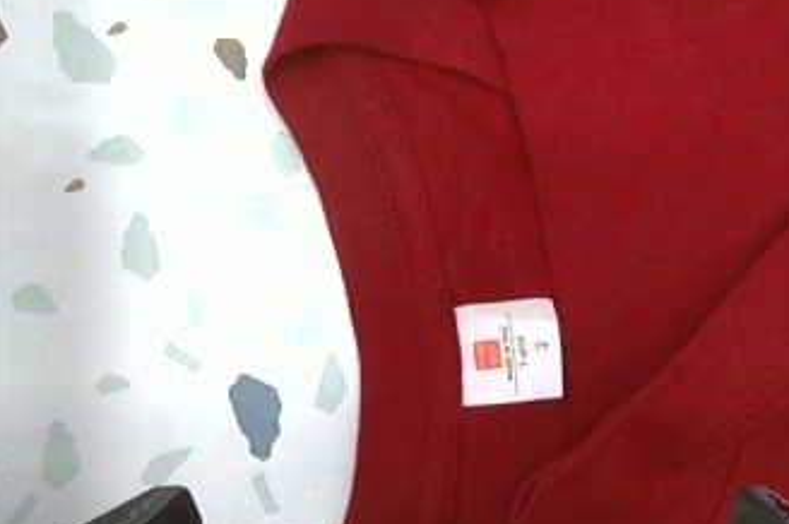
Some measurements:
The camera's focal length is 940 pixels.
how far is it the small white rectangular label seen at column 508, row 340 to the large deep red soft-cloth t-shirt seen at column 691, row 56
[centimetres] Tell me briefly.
Around 8.3 cm.
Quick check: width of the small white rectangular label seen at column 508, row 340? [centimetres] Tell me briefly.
Around 2.4 cm across.
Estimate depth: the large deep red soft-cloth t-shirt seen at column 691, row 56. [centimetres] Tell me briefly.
About 23.0 cm from the camera.
